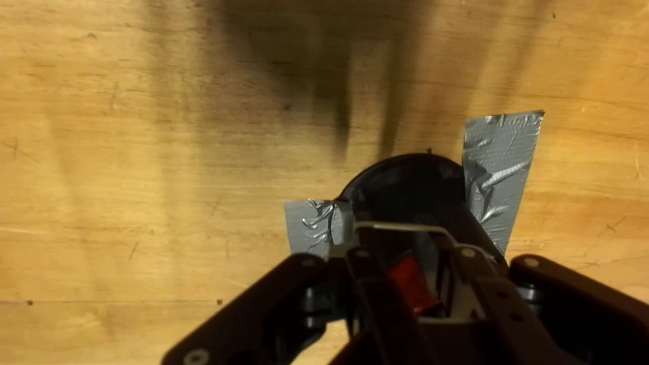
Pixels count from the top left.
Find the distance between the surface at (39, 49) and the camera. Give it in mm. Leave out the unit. 178
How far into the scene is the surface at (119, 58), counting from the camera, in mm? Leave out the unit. 183
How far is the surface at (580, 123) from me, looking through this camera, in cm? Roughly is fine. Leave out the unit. 23
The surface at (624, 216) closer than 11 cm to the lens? no
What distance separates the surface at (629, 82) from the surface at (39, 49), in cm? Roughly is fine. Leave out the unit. 32
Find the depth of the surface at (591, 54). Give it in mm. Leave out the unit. 207
